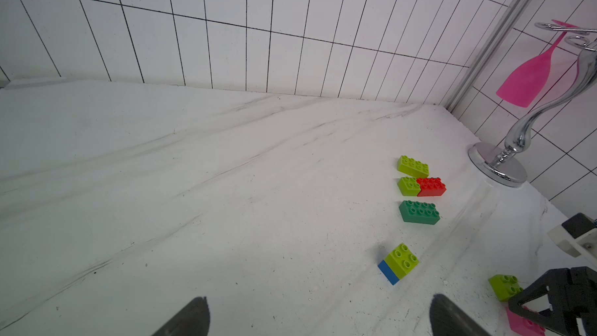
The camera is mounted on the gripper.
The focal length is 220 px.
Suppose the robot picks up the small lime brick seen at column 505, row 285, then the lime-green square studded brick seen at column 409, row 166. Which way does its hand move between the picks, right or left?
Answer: Left
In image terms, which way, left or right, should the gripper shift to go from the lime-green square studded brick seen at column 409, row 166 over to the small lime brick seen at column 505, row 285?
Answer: Right
